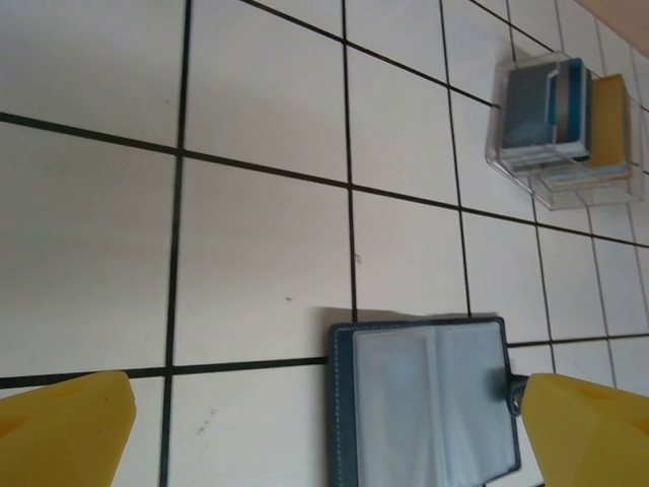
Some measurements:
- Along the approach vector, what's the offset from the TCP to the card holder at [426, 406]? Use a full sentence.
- The remaining forward travel before the fingers are even with the card holder at [426, 406] is 98 millimeters.
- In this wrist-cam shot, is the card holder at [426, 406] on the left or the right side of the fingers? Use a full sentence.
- Horizontally, the card holder at [426, 406] is offset from the gripper to the right.
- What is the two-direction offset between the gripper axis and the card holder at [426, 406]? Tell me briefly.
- Move 58 millimeters right and 114 millimeters down.
